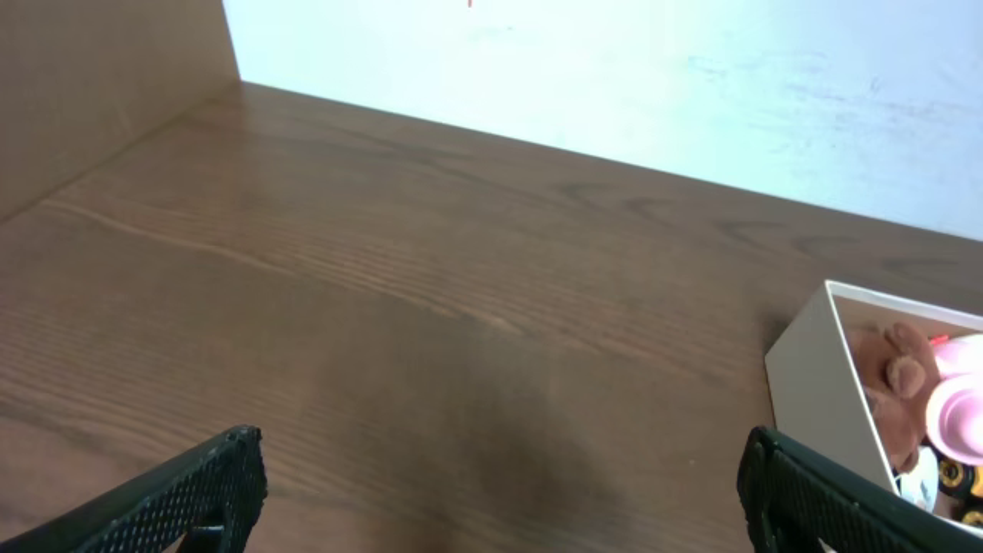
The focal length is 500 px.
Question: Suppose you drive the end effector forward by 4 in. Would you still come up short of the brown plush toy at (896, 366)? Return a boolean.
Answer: true

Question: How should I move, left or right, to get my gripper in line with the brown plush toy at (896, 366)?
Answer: right

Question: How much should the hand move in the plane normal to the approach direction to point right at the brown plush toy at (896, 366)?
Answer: 10.9 in right; 5.2 in down

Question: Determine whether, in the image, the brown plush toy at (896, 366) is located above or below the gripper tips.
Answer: above

